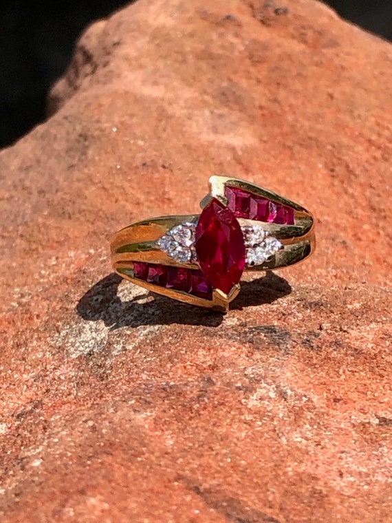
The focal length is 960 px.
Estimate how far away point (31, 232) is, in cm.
11.6
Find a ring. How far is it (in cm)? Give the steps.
Pixel: (214, 243)
Edge pixels: (115, 270), (313, 219)
Apparent size = √((313 − 115)² + (270 − 219)²) = 204 px
Physical size ≈ 2.1 cm
Depth = focal length × physical size / apparent size = 960 × 2.1 / 204 = 9.9 cm
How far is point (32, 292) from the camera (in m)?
0.108
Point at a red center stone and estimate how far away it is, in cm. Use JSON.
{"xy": [220, 246], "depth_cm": 9.6}
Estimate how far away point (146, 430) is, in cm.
8.6
